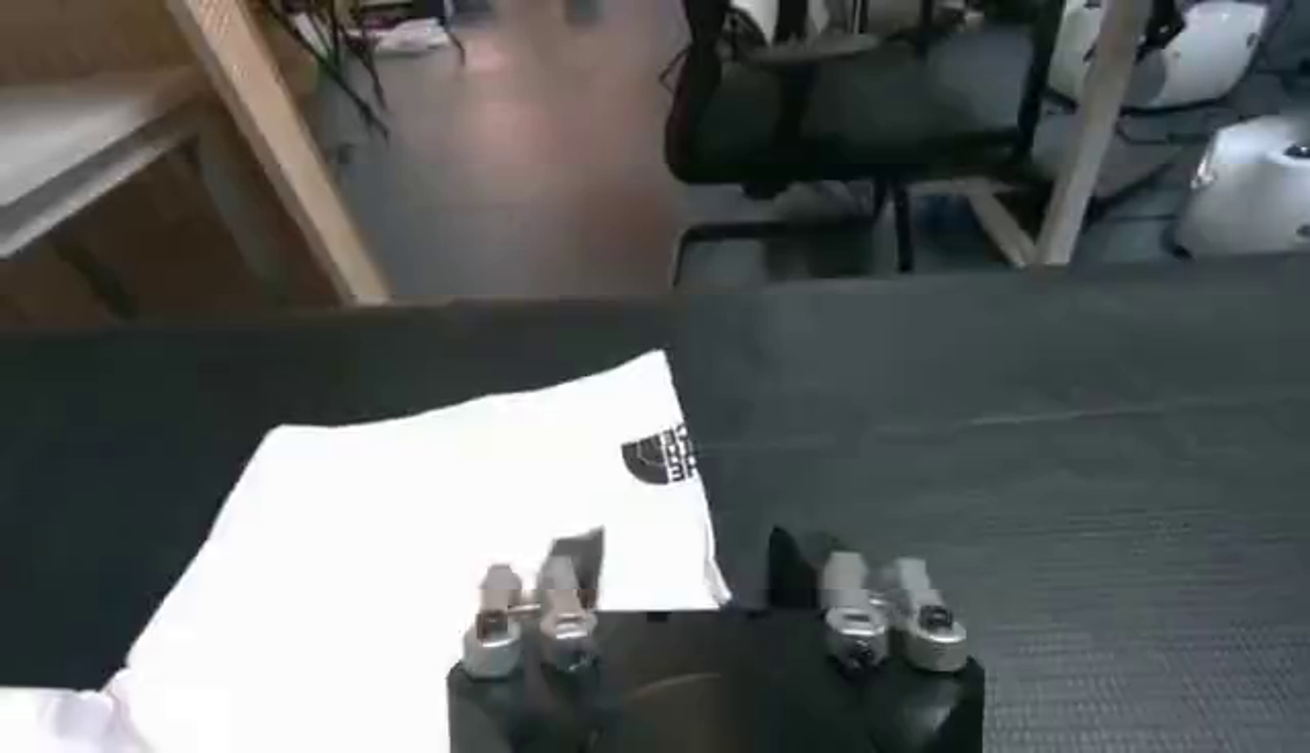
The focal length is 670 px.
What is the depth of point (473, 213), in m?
2.268
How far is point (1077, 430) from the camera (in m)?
0.241
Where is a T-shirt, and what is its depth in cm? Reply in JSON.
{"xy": [430, 533], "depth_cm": 24.5}
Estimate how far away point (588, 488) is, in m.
0.251
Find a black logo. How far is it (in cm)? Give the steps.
Location: (664, 455)
Edges: (629, 470), (691, 449)
Size in the image = √((691 - 629)² + (470 - 449)²) = 65 px
Physical size ≈ 2.5 cm
Distance from the camera = focal length · physical size / size in the image = 670 · 2.5 / 65 = 25.8 cm
